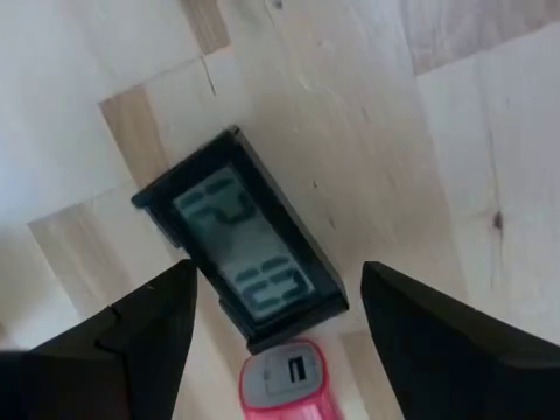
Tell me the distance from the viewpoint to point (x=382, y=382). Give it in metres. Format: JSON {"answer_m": 0.138}
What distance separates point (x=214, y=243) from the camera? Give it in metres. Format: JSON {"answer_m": 0.108}
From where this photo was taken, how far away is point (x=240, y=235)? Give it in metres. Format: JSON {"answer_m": 0.107}
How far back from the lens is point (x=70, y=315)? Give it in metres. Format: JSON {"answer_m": 0.133}
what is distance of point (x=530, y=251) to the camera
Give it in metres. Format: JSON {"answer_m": 0.121}
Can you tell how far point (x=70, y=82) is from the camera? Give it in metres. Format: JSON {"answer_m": 0.107}
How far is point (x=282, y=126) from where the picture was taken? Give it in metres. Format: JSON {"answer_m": 0.110}
